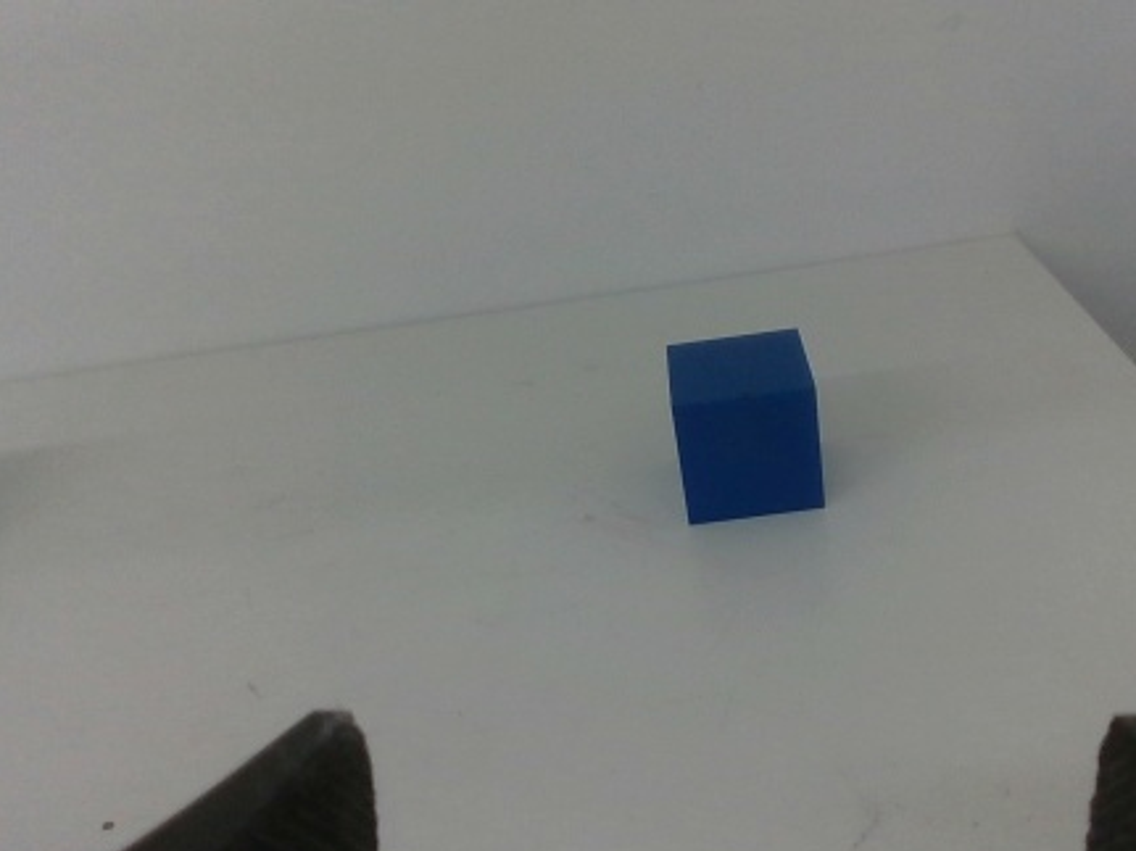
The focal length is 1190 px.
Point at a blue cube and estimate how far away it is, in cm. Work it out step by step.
Position in the image: (744, 399)
Opposite edges: (735, 339), (759, 514)
Size in pixels = √((759 − 735)² + (514 − 339)²) = 177 px
Physical size ≈ 6.6 cm
Distance = focal length × physical size ÷ size in pixels = 1190 × 6.6 ÷ 177 = 44.4 cm
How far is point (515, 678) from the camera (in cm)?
37.7
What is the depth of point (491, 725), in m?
0.36
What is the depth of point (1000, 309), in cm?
56.7
